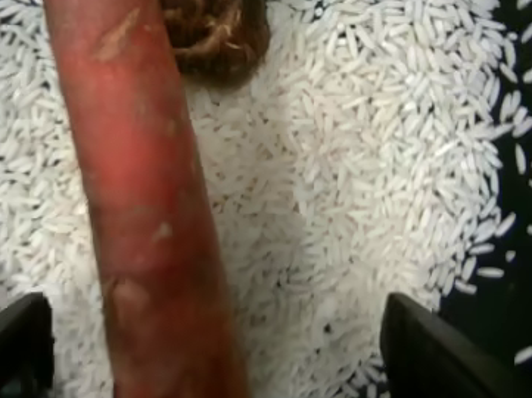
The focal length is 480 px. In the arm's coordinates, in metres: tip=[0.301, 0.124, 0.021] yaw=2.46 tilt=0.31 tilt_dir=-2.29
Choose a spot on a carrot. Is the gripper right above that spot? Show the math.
Carrot: pixel (179, 369)
Where the gripper would land: (215, 319)
Offset right in the picture ≈ -0.007 m
Offset up in the picture ≈ -0.006 m
Picture right, in the arm's axes = (cos(yaw), sin(yaw)) = (cos(2.46), sin(2.46)) = (-0.777, 0.630)
Picture up, in the arm's axes = (-sin(yaw), cos(yaw)) = (-0.630, -0.777)
Move = offset right × picture right + offset up × picture up = -0.007 × (-0.777, 0.630) + (-0.006) × (-0.630, -0.777) = (0.009, 0.000) m
New position = tip + move = (0.301, 0.124) + (0.009, 0.000) = (0.310, 0.124) m
Distance to move = √(0.009² + 0.000²) = 0.009 m
Lined up (within 0.02 m)? 0.009 < 0.02, so yes
